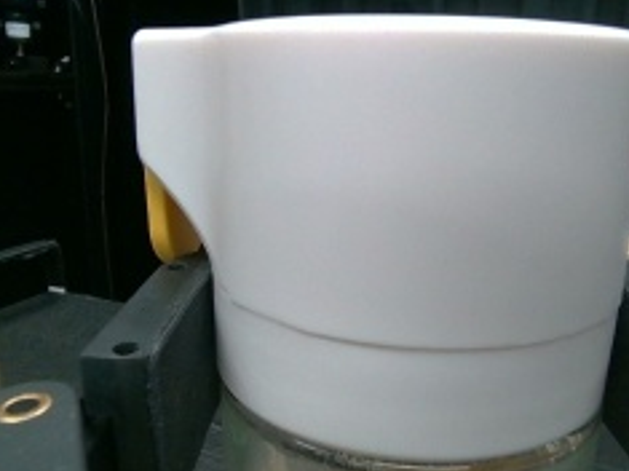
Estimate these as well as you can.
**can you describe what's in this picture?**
a big smooth white piece, like a lid or cap, fills most of the view and sits on top of a clear or metallic-looking base. there's a bit of yellow sticking out under its left side, next to some dark grey or black parts. the background is mostly dark.

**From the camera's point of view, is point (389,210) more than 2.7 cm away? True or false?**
true

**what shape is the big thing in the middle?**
it's roughly a cylinder, with a part that juts out at the upper left.

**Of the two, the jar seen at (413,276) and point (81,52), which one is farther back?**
point (81,52)

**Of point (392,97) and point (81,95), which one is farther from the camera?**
point (81,95)

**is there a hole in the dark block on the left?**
yes, there is

